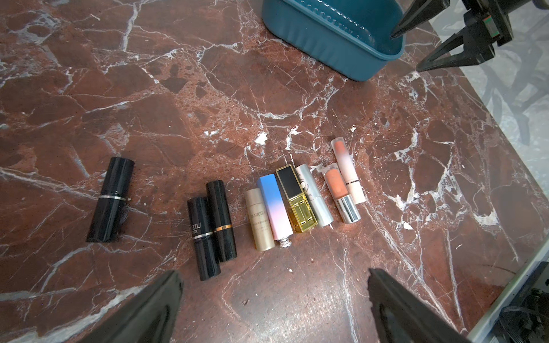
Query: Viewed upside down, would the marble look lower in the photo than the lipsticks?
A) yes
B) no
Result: A) yes
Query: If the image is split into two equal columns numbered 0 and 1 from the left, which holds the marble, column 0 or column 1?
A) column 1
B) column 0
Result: B) column 0
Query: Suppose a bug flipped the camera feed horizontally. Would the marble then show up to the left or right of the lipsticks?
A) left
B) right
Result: B) right
